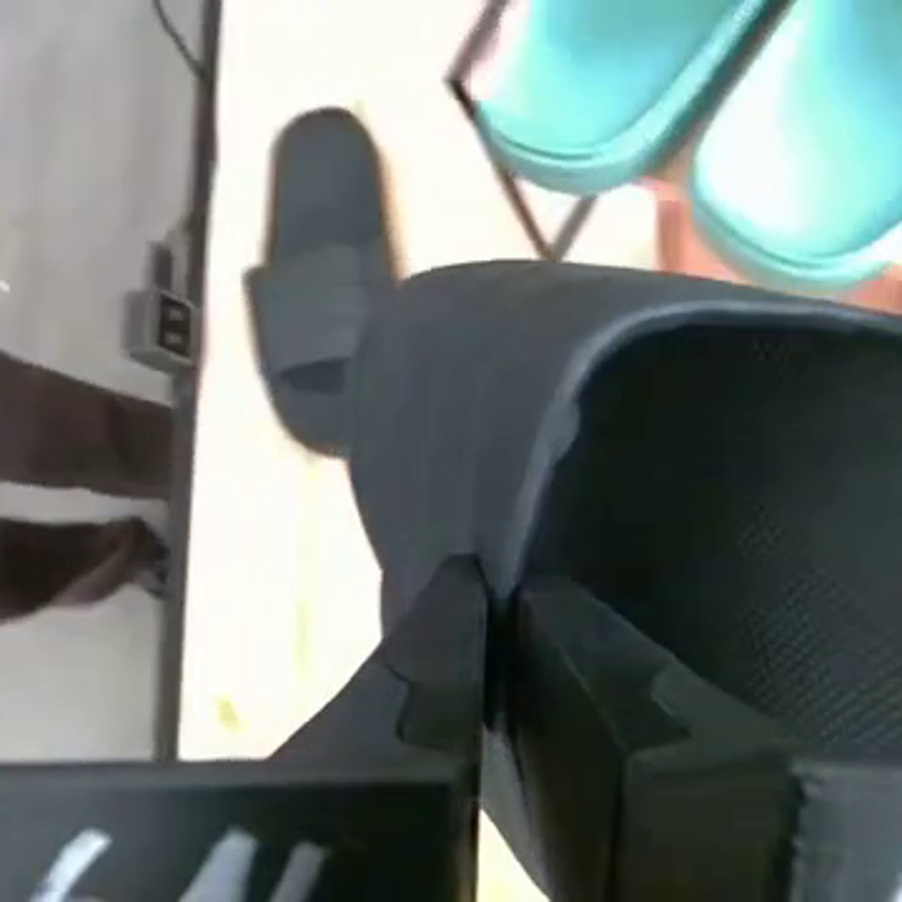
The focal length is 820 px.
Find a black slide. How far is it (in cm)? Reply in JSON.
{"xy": [324, 274], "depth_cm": 48.5}
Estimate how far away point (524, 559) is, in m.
0.098
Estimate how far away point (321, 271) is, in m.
0.486
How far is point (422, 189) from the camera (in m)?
0.544
